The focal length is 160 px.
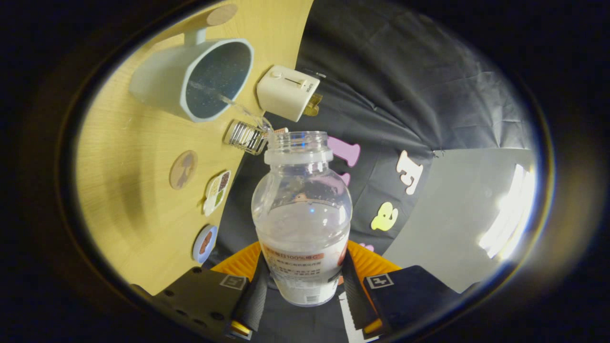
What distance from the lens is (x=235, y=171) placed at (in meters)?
0.558

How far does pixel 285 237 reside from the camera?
0.267 ft

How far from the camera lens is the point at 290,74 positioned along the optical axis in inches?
12.74

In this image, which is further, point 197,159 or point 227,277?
point 197,159

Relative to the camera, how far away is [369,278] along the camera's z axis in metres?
0.064

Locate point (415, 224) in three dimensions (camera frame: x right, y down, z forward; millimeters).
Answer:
(988, 495, 1141)

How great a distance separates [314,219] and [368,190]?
36.89 inches

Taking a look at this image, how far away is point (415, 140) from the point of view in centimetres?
98.0

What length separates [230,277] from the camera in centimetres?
6.2

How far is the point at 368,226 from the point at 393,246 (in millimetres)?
500

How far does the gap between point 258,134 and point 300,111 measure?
0.149 meters

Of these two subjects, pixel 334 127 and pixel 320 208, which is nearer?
pixel 320 208

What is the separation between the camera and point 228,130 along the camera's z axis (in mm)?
323

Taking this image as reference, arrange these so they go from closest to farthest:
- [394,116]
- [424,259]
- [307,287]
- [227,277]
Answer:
1. [227,277]
2. [307,287]
3. [394,116]
4. [424,259]

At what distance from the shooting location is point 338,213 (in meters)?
0.088

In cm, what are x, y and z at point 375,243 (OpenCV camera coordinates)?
(53.0, 59.8, 106.0)

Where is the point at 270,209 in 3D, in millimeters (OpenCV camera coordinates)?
(-21, 21, 86)

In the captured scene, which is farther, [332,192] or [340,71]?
[340,71]

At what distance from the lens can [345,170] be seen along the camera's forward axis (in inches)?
34.40

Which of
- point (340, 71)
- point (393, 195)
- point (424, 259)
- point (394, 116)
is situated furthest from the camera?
point (424, 259)

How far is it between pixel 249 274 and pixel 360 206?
3.125ft

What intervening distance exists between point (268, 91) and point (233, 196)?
608 mm

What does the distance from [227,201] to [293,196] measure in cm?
77.3
